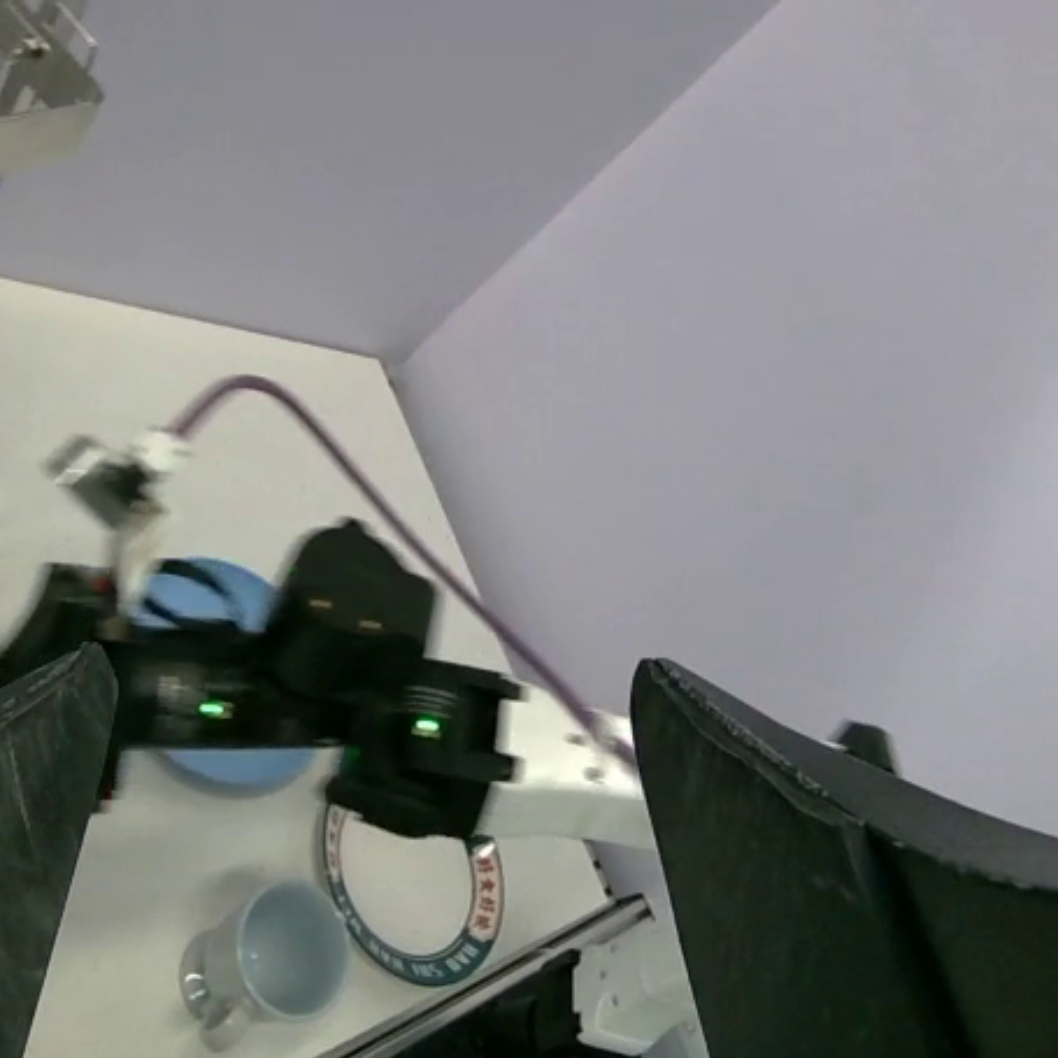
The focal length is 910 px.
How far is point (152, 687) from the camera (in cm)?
38.8
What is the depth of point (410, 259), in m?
1.013
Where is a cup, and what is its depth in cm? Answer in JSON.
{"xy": [273, 963], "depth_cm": 60.9}
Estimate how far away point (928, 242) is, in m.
0.782
